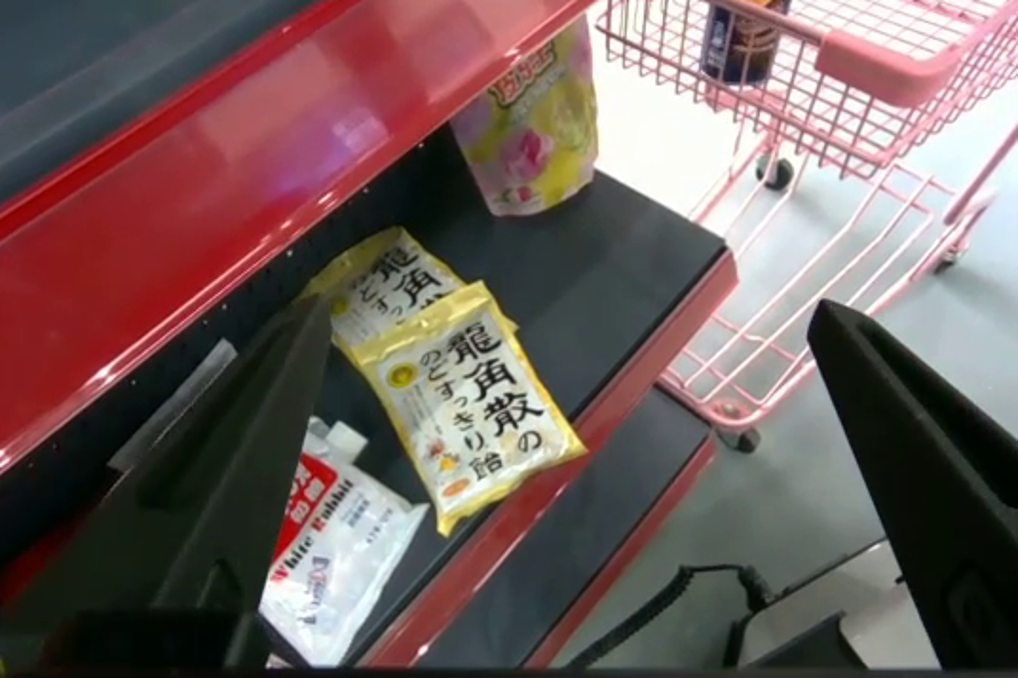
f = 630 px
- Ignore everything else; how wide is the yellow candy packet at (479, 420)?
[A] 4.6 cm
[B] 12.4 cm
[C] 2.8 cm
[D] 7.6 cm
- [B]
- Give me the range from the camera to the yellow candy packet at (479, 420).
[A] 24.5 cm
[B] 51.5 cm
[C] 35.6 cm
- [B]
